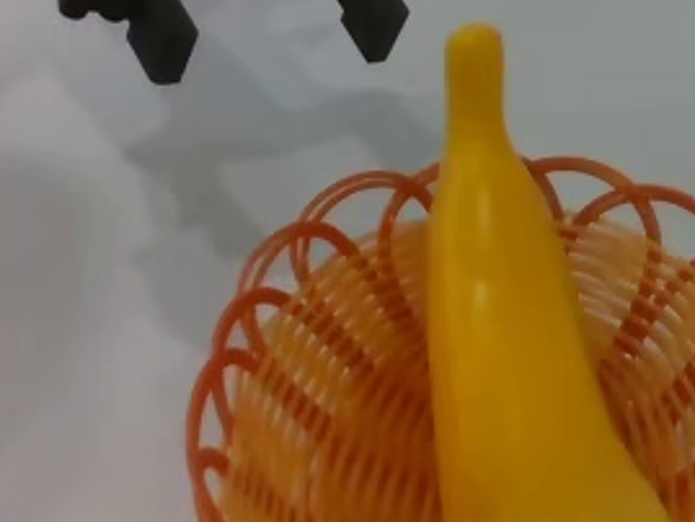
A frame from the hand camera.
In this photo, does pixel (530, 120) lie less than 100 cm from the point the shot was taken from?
Yes

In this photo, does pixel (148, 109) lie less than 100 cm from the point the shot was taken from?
Yes

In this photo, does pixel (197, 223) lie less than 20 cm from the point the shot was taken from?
No

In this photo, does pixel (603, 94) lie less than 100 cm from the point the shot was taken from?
Yes

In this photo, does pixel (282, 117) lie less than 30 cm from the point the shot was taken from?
No

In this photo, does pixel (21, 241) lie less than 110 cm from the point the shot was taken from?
Yes

